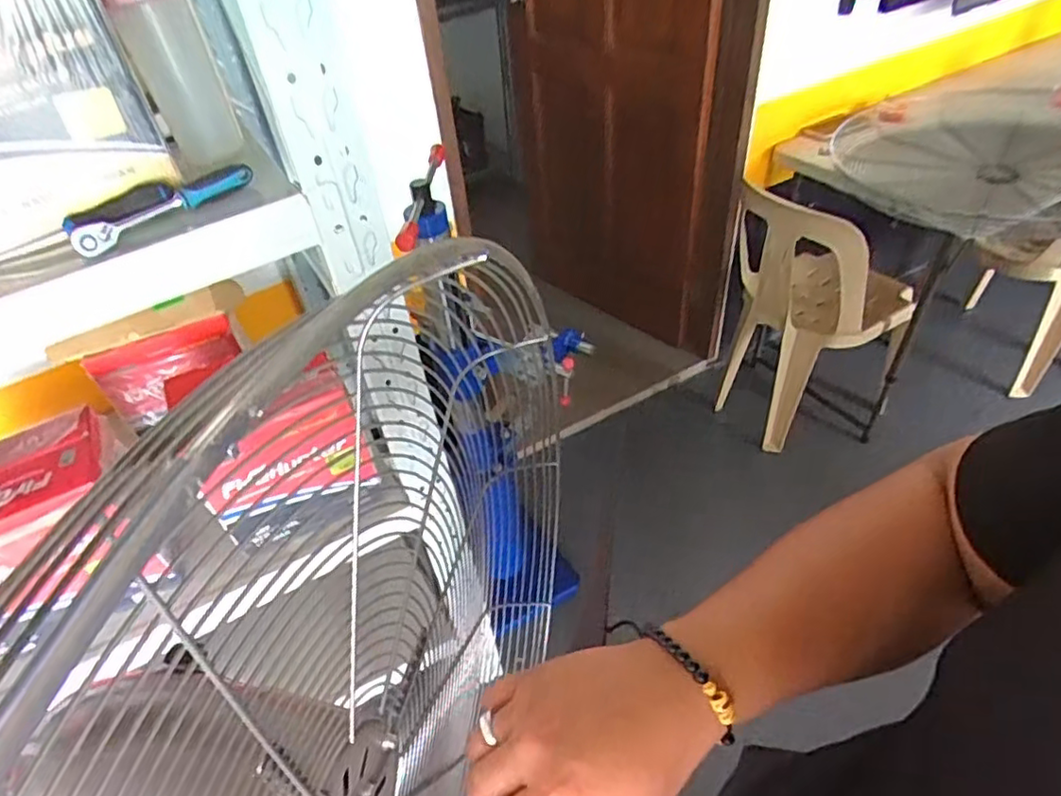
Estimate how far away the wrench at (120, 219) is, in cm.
64.4
